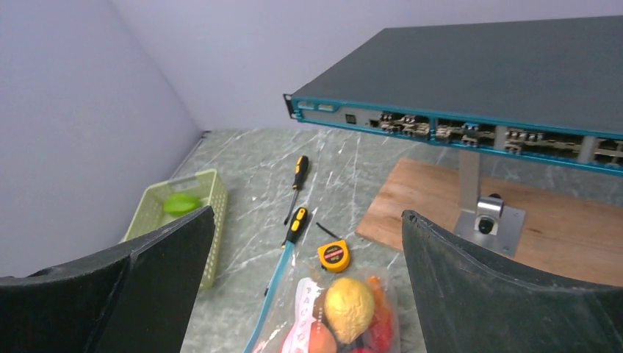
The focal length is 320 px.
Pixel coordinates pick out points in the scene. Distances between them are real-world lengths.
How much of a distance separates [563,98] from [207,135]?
1.002 metres

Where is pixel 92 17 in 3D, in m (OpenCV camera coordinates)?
(-0.568, -0.398, 0.795)

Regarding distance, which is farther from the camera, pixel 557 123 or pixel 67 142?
pixel 67 142

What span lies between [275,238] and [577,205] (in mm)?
572

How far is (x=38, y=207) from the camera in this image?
2.359 ft

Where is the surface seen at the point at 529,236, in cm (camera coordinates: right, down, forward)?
(35.8, 10.3, 53.3)

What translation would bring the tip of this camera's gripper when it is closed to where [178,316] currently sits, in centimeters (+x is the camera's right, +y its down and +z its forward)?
(-4.4, 3.2, -3.5)

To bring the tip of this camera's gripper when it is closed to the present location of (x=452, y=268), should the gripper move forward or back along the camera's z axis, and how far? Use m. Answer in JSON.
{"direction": "back", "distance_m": 0.059}

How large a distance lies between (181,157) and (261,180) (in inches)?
15.38

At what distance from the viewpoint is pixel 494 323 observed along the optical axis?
0.228 feet

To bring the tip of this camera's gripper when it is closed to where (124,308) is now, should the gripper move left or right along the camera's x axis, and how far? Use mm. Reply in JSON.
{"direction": "left", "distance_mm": 44}

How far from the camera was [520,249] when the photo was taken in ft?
1.718

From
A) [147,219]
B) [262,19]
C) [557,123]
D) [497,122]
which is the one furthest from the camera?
[147,219]

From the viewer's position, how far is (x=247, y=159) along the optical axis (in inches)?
36.43

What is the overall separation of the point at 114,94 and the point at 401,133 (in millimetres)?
825

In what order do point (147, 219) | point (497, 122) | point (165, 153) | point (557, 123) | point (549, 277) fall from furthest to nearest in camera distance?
point (165, 153) > point (147, 219) > point (497, 122) > point (557, 123) > point (549, 277)

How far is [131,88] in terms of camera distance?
35.39 inches

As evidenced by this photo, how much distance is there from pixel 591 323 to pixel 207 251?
0.131m

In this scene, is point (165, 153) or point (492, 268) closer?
point (492, 268)

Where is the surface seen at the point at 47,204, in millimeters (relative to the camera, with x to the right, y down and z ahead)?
(-629, 69, 734)

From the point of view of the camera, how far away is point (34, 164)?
0.707m

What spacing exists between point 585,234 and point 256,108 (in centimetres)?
82.2

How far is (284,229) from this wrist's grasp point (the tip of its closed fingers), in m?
0.576

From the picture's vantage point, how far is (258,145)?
0.959 m

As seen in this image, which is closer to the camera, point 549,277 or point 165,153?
point 549,277

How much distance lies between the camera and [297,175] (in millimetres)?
788

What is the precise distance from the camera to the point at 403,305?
53.1 centimetres
